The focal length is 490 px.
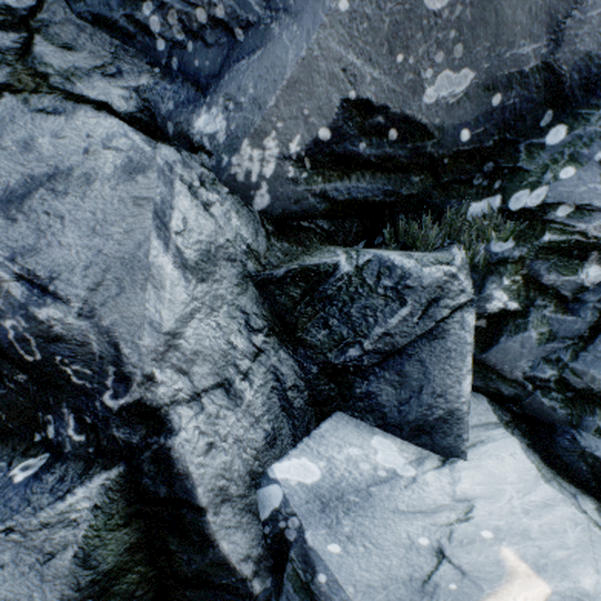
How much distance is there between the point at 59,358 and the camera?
340 cm

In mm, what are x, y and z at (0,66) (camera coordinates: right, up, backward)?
(-2135, 1649, -3613)

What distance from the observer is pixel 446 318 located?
4.00 metres

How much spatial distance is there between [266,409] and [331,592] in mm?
1379

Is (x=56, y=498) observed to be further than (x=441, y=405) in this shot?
No

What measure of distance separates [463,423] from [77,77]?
4065 mm

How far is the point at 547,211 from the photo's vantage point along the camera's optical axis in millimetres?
4094

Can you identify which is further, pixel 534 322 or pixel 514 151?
pixel 534 322

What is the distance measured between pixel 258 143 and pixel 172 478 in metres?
2.54

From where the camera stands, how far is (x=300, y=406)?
4.11 meters

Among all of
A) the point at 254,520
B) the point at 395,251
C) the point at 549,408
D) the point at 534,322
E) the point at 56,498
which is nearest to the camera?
the point at 56,498

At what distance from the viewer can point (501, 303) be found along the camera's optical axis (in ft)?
14.3

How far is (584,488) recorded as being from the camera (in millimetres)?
4761

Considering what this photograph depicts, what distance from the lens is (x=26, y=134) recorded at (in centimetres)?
352

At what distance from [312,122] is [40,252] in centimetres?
214

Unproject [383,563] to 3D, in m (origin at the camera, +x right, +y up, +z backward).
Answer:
(0.59, -1.88, -3.39)

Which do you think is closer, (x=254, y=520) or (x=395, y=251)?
(x=254, y=520)

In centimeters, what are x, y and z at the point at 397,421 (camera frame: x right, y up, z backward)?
(84, -107, -421)

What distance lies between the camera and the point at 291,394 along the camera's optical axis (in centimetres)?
405

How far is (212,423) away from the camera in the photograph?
140 inches

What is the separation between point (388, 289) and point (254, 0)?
2220mm

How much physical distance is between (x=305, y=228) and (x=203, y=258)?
3.58 feet

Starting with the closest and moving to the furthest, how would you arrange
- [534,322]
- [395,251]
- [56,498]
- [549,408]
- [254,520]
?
[56,498] < [254,520] < [395,251] < [534,322] < [549,408]
